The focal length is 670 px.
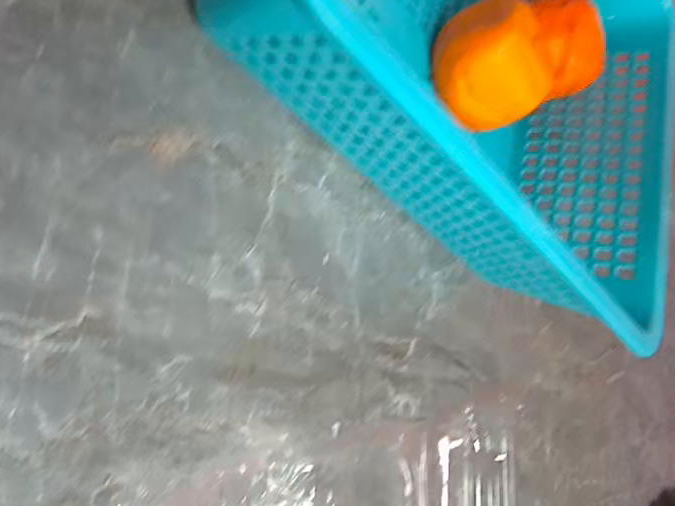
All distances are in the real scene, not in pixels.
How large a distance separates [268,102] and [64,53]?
0.106m

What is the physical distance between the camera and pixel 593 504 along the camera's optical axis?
0.608 meters

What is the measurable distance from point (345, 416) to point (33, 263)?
18.6cm

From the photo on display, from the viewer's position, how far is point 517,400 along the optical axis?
1.678ft

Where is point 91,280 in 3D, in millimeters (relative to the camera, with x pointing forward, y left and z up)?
(256, 93, -8)

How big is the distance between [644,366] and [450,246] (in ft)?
1.292

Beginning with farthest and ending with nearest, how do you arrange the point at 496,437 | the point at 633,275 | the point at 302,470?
the point at 496,437, the point at 633,275, the point at 302,470

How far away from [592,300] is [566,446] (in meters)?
0.254

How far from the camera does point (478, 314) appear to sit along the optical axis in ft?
1.549

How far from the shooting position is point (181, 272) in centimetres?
28.7

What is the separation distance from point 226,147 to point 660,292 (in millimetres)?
290

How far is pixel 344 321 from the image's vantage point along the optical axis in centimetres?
36.8

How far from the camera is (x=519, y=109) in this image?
1.351ft

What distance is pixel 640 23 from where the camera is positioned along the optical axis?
490mm

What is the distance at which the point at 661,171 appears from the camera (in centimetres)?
45.5

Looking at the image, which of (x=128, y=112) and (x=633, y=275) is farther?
(x=633, y=275)

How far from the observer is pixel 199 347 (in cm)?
29.5

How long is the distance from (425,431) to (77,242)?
24.9 cm

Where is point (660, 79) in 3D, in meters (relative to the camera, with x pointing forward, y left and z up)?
(0.475, -0.230, 0.117)

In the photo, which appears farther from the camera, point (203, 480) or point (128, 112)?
point (203, 480)

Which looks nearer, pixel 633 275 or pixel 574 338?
pixel 633 275

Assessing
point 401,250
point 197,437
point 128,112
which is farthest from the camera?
point 401,250

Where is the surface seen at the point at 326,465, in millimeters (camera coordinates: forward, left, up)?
(355, 6, -97)
